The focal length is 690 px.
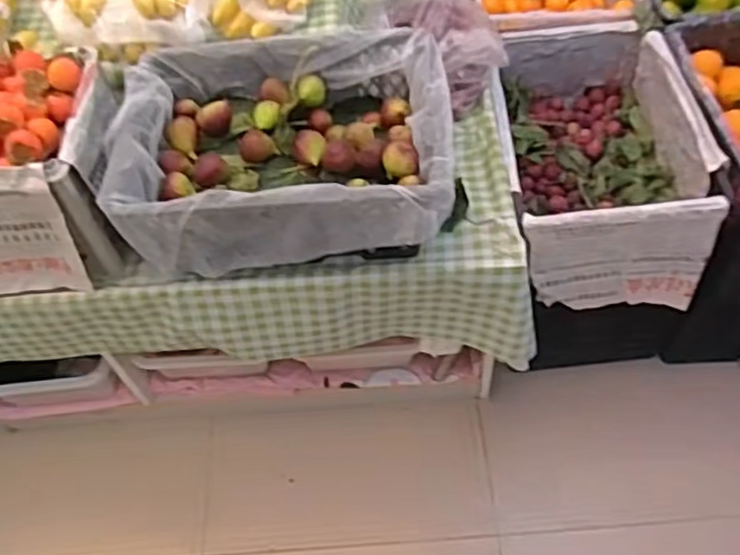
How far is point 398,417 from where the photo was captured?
1.505 meters

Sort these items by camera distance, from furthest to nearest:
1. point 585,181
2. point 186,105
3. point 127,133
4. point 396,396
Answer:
1. point 396,396
2. point 585,181
3. point 186,105
4. point 127,133

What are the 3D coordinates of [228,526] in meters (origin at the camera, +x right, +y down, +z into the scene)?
(-0.296, 0.520, 1.437)

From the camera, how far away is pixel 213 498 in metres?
1.455

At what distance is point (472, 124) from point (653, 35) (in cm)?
45.1

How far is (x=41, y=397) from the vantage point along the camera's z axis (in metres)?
1.463

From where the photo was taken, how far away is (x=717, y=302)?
4.443 feet

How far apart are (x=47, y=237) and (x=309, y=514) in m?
0.796

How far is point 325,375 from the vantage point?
4.957ft

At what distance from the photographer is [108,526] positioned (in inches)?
57.25

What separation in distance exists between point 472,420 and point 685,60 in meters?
0.845

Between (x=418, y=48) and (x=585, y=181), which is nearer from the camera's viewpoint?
(x=418, y=48)

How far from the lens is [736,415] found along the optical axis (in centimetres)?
152.9

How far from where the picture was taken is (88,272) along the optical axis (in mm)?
1081

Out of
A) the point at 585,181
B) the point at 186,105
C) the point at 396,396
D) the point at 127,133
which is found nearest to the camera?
the point at 127,133

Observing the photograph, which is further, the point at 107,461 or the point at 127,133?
the point at 107,461

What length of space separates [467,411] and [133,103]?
917 mm

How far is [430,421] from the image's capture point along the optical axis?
59.00 inches

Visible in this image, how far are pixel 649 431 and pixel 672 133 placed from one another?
647mm

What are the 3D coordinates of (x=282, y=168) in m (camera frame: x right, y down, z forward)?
(-0.142, -0.177, 1.108)

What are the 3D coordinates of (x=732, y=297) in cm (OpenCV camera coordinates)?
(70.4, 3.9, 133.3)

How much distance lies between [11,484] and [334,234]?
1012mm
